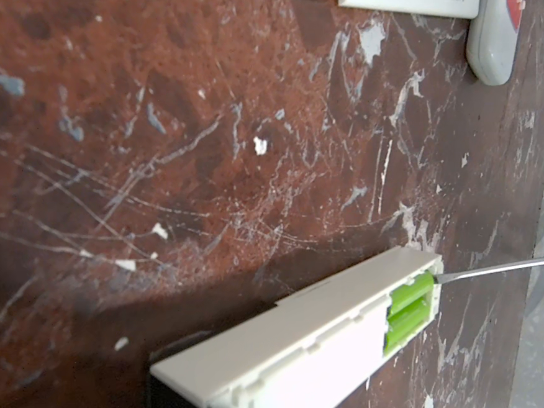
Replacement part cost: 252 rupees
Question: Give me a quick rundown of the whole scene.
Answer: A long white plastic device sits on a reddish-brown marbled surface with its battery compartment open, showing two green batteries. A thin metal tool reaches in from the right to the end of the compartment. Parts of other white objects, one with a red area, are visible at the top right.

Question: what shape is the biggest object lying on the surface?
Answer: long rectangular box

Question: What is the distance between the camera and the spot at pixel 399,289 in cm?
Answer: Roughly 16.3 cm.

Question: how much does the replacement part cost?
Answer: 252 rupees

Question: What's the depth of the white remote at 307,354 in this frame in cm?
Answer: Roughly 11.3 cm.

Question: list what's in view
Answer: white plastic device, green batteries, thin metal tool, other white objects, marbled surface

